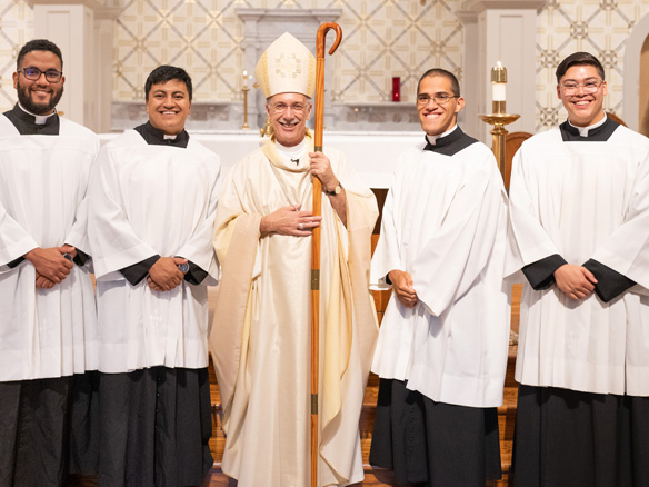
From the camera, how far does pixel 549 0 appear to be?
34.1ft

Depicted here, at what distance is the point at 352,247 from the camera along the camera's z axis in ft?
12.6

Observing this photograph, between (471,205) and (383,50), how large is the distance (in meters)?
7.97

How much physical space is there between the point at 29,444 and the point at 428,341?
5.36 feet

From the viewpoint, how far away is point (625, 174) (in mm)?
3742

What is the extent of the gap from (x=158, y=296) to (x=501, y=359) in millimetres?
1377

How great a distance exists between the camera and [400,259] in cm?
386

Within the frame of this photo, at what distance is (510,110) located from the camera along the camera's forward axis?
10.4 meters

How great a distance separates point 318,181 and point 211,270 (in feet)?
2.07

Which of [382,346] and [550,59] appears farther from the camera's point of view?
[550,59]

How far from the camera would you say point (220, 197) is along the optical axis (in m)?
3.88

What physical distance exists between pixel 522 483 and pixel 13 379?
6.67 ft

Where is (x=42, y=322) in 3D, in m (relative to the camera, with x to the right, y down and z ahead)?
(-1.11, 0.31, 3.77)

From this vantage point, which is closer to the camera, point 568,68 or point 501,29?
point 568,68

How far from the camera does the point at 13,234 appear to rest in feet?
12.2

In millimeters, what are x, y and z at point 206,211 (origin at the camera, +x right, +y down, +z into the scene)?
(-482, -129, 3913)

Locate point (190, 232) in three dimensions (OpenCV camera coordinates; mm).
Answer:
(-538, -42, 3856)

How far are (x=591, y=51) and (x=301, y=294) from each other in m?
7.58

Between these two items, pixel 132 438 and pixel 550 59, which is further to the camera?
pixel 550 59

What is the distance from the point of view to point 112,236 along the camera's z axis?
147 inches

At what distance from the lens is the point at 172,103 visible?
3.81m
